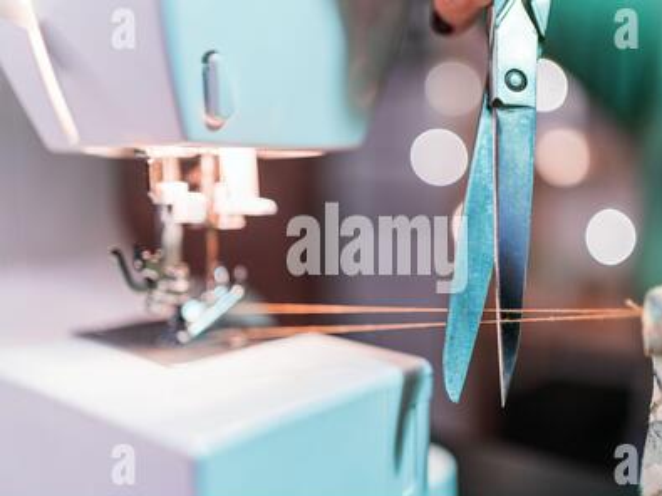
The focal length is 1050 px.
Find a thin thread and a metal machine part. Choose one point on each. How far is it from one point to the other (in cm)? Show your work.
Thin thread: pixel (413, 325), depth ≈ 40.0 cm
Metal machine part: pixel (206, 210), depth ≈ 37.2 cm
Offset in the image plane ≈ 8.6 cm
Depth offset = 40.0 - 37.2 = 2.8 cm
Straight-line distance = √(offset in the image plane² + depth offset²) = √(8.6² + 2.8²) = 9.0 cm
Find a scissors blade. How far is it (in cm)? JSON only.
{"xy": [473, 260], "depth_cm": 34.1}
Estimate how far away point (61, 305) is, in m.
0.445
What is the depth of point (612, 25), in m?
0.379
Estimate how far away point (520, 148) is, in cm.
33.7
